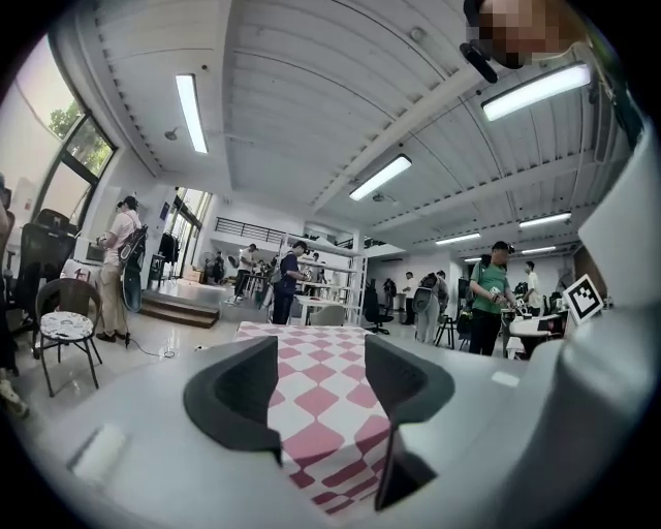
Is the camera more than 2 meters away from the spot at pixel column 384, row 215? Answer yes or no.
yes

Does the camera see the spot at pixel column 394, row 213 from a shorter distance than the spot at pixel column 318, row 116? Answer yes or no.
no

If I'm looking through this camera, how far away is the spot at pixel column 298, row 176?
2.71 meters, roughly.

